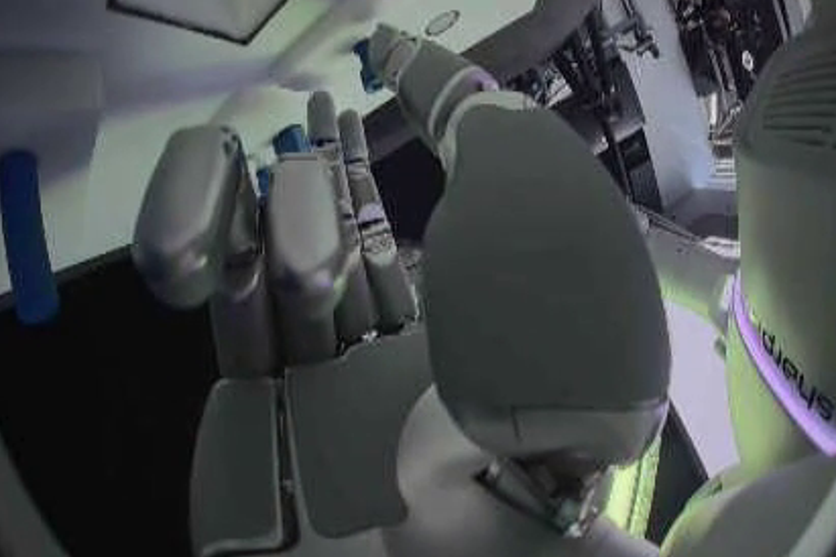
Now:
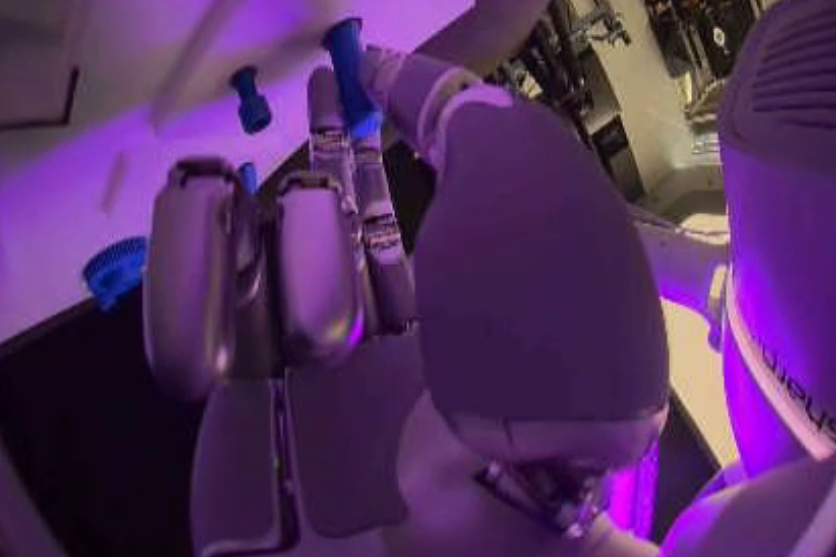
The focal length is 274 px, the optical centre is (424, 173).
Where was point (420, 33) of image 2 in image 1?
[487, 28]
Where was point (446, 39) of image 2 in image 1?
[501, 37]
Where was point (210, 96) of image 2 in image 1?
[332, 53]
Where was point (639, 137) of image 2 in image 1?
[661, 152]
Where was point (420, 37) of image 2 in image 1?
[481, 34]
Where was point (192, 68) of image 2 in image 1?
[332, 25]
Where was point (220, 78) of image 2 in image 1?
[348, 39]
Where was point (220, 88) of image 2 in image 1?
[343, 48]
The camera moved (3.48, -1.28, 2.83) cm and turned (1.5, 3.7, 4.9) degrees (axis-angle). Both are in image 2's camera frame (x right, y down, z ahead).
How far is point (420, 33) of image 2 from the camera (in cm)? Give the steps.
Same point in image 1: (487, 28)
Lens distortion: too large to triangulate
Depth: about 20.0 cm
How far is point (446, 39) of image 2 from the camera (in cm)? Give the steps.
Same point in image 1: (501, 37)
Lens distortion: too large to triangulate
Depth: about 24.8 cm
